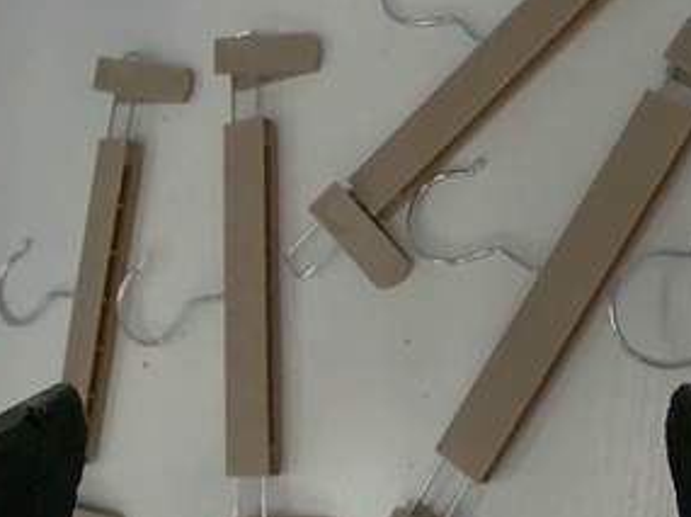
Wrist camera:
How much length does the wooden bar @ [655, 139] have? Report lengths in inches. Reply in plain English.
In real life, the wooden bar @ [655, 139] is about 7.3 inches long.
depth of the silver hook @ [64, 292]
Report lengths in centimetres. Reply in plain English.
In this image, the depth of the silver hook @ [64, 292] is roughly 57.1 centimetres.
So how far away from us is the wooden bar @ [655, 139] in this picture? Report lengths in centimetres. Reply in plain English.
The wooden bar @ [655, 139] sits 40.5 centimetres from the camera.
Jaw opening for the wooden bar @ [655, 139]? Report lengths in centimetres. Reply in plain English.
To fit around the wooden bar @ [655, 139], the fingers should spread 2.7 centimetres.
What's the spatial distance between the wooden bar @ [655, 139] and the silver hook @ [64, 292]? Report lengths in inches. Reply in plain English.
The direct distance between the wooden bar @ [655, 139] and the silver hook @ [64, 292] works out to 14.1 inches.
